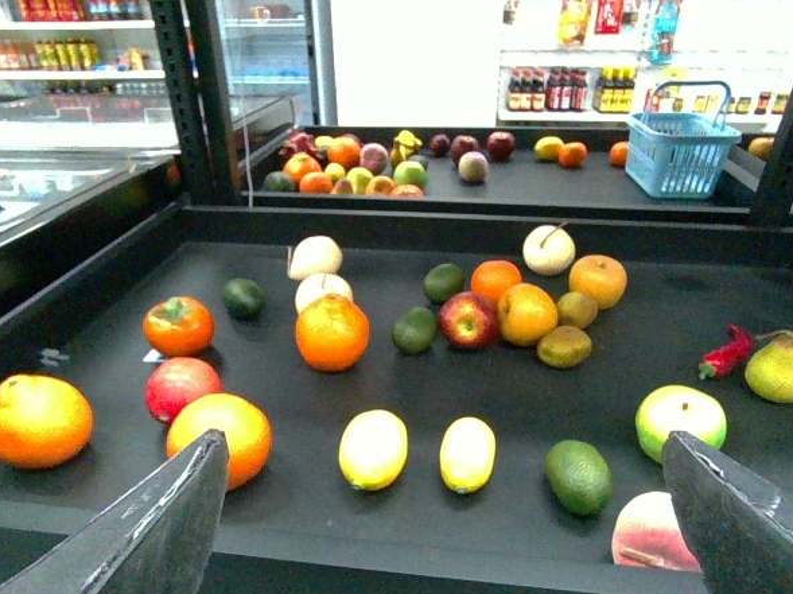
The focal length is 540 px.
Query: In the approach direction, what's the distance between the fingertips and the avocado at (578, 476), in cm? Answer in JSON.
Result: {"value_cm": 28.6}
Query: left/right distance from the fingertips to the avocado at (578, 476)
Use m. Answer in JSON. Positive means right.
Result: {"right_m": 0.158}
